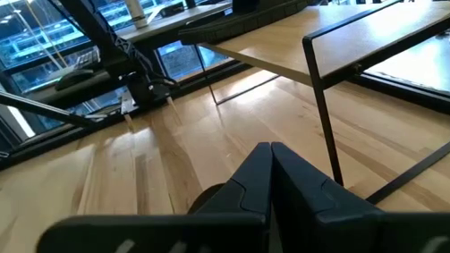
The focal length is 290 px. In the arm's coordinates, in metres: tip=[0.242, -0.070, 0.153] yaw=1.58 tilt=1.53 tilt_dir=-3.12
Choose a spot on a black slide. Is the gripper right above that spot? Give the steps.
Black slide: pixel (267, 2)
Where the gripper would land: below the image
Gap right in the image ≈ 0.028 m
Gap up in the image ≈ 0.409 m
Image right, in the arm's axes = (cos(yaw), sin(yaw)) = (cos(1.58), sin(1.58)) = (-0.009, 1.000)
Image up, in the arm's axes = (-sin(yaw), cos(yaw)) = (-1.000, -0.009)
Move = gap right × image right + gap up × image up = 0.028 × (-0.009, 1.000) + 0.409 × (-1.000, -0.009) = (-0.409, 0.024) m
Goal = tip + move = (0.242, -0.070) + (-0.409, 0.024) = (-0.167, -0.046) m
Length of the move = √((-0.409)² + 0.024²) = 0.410 m
Lined up (within 0.02 m)? 0.410 ≥ 0.02, so no
